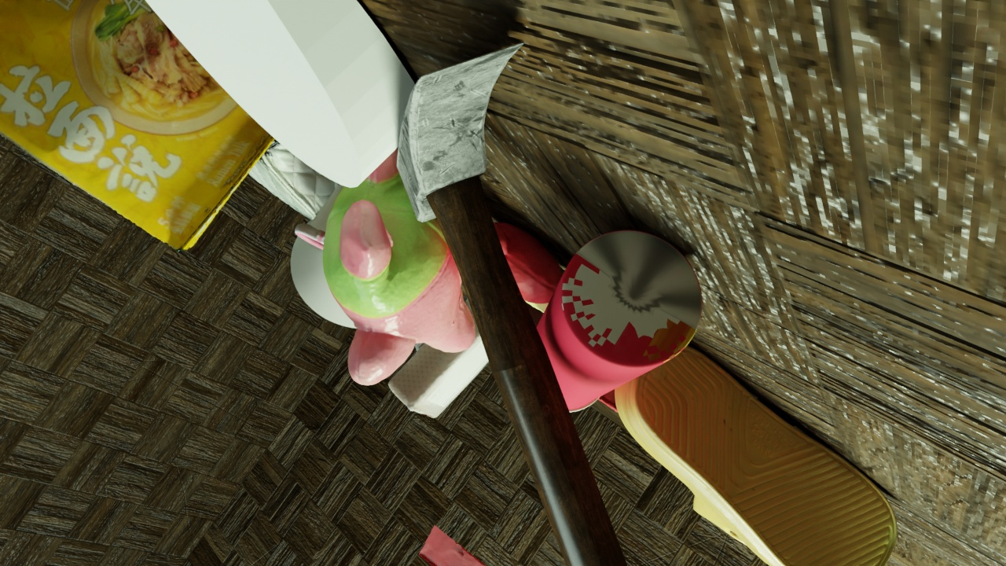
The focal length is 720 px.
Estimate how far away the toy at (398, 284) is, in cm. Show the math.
Edge pixels: (388, 157), (461, 352)
Physical span: about 16.3 cm
Apparent span = sqrt((461 - 388)^2 + (352 - 157)^2) = 208 px
Depth = focal length * physical span / apparent span = 720 * 16.3 / 208 = 56.4 cm
